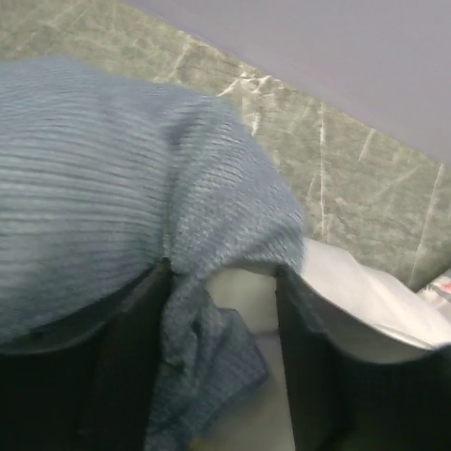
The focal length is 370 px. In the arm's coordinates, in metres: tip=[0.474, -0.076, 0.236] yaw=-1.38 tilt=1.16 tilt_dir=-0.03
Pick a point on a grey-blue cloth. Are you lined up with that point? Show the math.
Grey-blue cloth: at (83, 174)
Spot straight below the gripper: (222, 271)
Offset right in the picture ≈ -0.055 m
Offset up in the picture ≈ 0.035 m
Picture right, in the arm's axes = (cos(yaw), sin(yaw)) = (cos(-1.38), sin(-1.38)) = (0.190, -0.982)
Picture up, in the arm's axes = (-sin(yaw), cos(yaw)) = (0.982, 0.190)
Move = offset right · picture right + offset up · picture up = -0.055 · (0.190, -0.982) + 0.035 · (0.982, 0.190) = (0.024, 0.061) m
Target = tip + move = (0.474, -0.076) + (0.024, 0.061) = (0.498, -0.015) m
Distance to move = √(0.024² + 0.061²) = 0.066 m
Lined up (within 0.02 m)? 0.066 ≥ 0.02, so no
